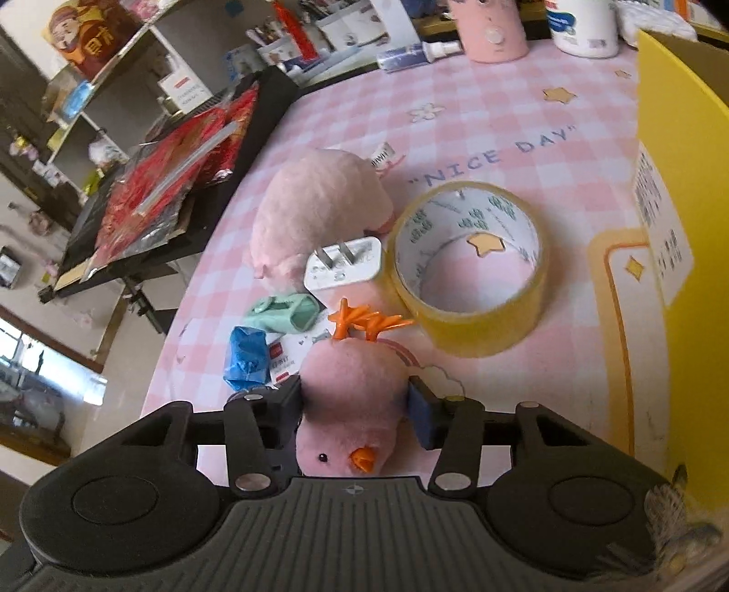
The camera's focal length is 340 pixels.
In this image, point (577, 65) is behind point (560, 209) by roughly 6.5 cm.
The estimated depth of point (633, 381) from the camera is 12.3 cm.
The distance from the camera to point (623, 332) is 13.7 cm.
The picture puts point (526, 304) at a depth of 14.2 cm.
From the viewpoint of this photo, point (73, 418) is 172.5 cm away.
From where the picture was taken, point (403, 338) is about 19.7 cm away.
